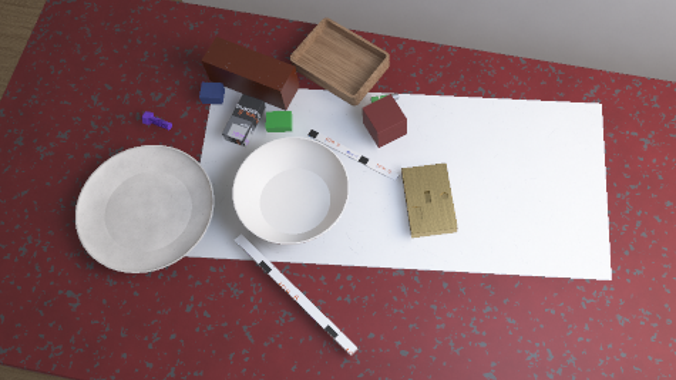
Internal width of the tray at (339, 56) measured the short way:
3.6 inches
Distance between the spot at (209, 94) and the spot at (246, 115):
2.9 inches
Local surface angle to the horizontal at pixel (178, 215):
0°
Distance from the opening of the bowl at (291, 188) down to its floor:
1.8 inches
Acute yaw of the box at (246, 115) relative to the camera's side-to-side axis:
68°
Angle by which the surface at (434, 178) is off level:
0°
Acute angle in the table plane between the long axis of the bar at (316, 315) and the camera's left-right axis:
46°
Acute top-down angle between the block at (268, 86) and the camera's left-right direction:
25°
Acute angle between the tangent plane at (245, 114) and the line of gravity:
89°
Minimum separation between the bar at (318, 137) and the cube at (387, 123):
0.9 inches
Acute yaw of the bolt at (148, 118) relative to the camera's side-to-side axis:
25°
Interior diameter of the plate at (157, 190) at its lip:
7.9 inches
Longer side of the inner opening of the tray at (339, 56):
4.9 inches
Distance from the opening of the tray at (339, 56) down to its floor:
0.8 inches
